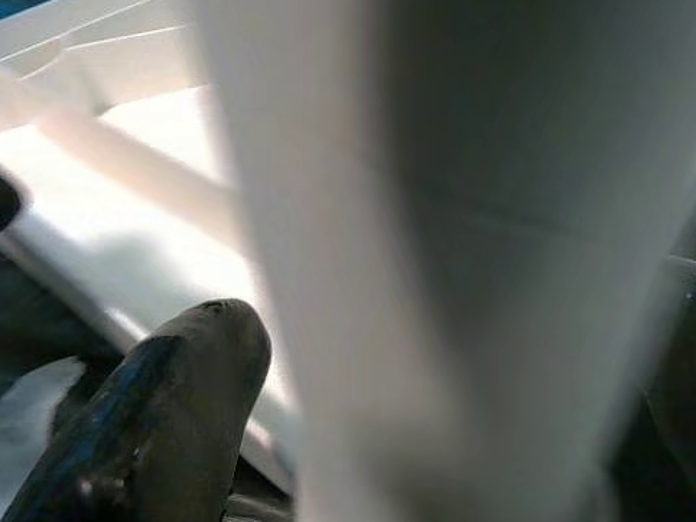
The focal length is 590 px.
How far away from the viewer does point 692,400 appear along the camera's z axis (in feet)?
0.247

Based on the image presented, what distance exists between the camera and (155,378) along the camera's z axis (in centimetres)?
7.1

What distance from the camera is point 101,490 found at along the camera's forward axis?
0.061 meters

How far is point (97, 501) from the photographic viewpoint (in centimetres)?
6.1

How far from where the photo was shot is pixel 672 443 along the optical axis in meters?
0.080

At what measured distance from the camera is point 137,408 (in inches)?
2.65

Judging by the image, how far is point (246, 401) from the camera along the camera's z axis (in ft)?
0.323

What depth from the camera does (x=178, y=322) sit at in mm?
89

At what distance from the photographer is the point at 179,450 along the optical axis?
0.072m
